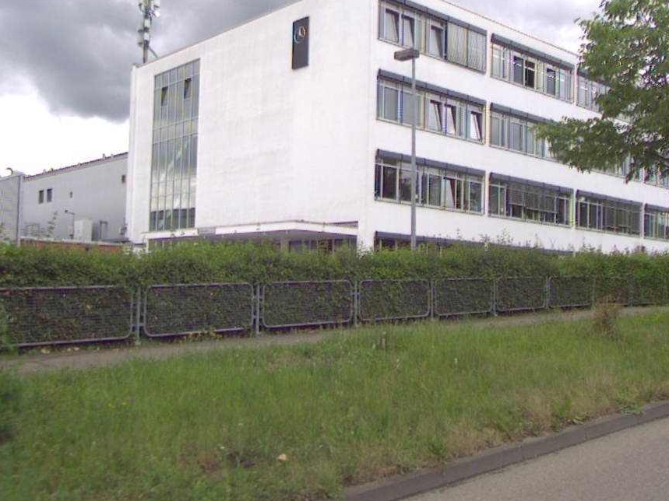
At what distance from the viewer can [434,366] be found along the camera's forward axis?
7727 millimetres

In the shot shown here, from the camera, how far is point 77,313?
11.2 m

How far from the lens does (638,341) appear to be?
10.5 m

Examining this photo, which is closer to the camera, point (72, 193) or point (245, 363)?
point (245, 363)

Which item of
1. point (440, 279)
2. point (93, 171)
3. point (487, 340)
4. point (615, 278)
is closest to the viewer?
point (487, 340)

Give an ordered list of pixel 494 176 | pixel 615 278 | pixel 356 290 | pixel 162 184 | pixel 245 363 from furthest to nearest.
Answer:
pixel 162 184
pixel 494 176
pixel 615 278
pixel 356 290
pixel 245 363

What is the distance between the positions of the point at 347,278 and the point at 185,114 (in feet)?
140

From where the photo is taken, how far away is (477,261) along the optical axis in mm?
18519

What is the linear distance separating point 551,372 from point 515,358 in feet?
2.91

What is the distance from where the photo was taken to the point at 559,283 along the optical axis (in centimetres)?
2110

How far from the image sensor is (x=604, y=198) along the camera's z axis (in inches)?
2016

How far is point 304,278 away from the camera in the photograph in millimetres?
14319

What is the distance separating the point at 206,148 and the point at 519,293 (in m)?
29.2

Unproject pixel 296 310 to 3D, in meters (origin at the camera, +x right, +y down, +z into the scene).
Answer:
(-0.73, 1.05, 14.24)

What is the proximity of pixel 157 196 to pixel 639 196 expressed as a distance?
3201 cm

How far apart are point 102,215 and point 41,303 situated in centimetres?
4588

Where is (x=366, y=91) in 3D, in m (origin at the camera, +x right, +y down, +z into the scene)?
(1.41, -7.11, 36.22)

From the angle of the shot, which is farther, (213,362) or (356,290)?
(356,290)

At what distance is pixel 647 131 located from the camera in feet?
46.2

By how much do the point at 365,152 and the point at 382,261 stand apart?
806 inches

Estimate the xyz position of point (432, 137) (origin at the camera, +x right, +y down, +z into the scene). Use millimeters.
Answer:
(4768, -5424, 39140)

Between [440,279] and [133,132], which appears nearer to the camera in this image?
[440,279]

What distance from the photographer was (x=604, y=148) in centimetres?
1397
